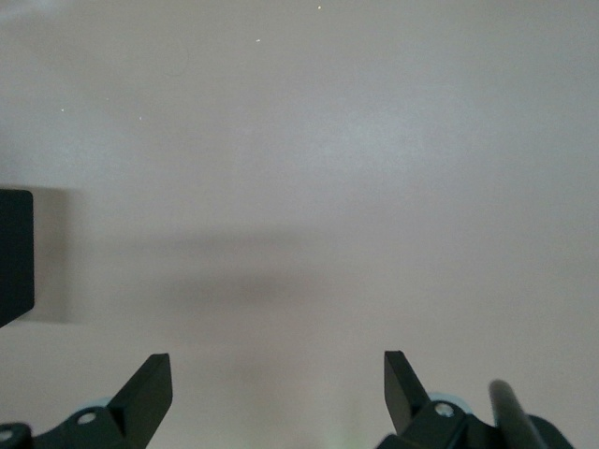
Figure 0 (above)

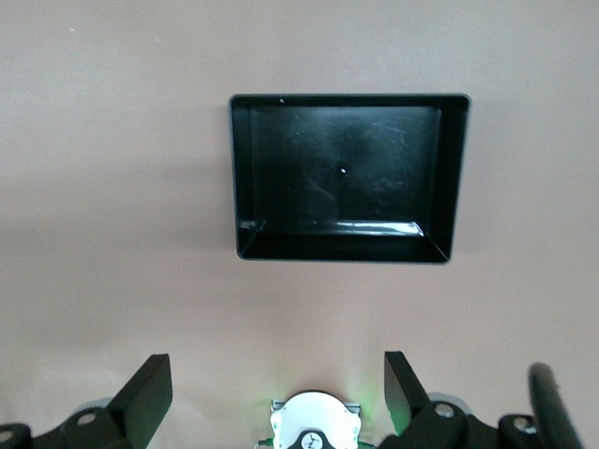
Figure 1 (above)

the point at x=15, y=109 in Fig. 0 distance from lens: 24.7 in
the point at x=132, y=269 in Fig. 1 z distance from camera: 27.3 in
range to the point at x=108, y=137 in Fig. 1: 24.4 in
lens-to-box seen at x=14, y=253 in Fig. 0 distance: 23.9 in
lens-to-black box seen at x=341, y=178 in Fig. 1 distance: 23.9 in
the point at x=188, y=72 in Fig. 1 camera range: 22.7 in
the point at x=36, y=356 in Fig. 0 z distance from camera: 26.9 in
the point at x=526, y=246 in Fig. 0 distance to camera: 24.6 in
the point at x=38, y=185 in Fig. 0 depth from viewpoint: 25.3 in
